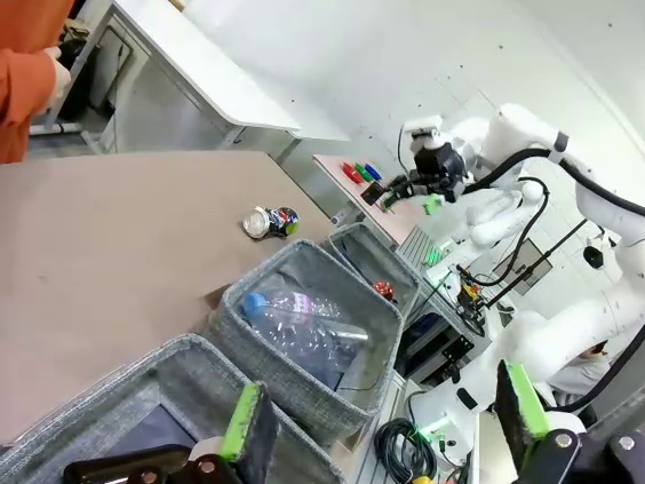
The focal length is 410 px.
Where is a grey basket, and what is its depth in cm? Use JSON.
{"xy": [332, 415], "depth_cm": 43.7}
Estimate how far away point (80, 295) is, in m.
0.372
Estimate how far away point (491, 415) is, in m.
1.190
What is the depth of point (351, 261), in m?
1.008
